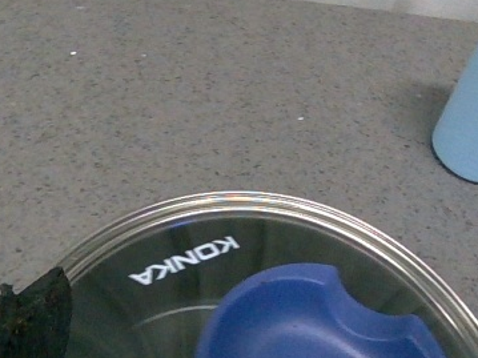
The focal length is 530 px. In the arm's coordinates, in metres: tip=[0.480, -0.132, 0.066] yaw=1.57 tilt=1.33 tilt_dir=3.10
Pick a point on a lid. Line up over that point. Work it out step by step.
Lid: at (155, 272)
Where the gripper would land: (266, 356)
Error right in the image ≈ -0.028 m
Error up in the image ≈ 0.051 m
Image right, in the arm's axes = (cos(yaw), sin(yaw)) = (cos(1.57), sin(1.57)) = (0.001, 1.000)
Image up, in the arm's axes = (-sin(yaw), cos(yaw)) = (-1.000, 0.001)
Move = error right × image right + error up × image up = -0.028 × (0.001, 1.000) + 0.051 × (-1.000, 0.001) = (-0.051, -0.028) m
Target = tip + move = (0.480, -0.132) + (-0.051, -0.028) = (0.429, -0.160) m
Length of the move = √((-0.051)² + (-0.028)²) = 0.058 m
Lined up already (within 0.02 m)? 0.058 ≥ 0.02, so no
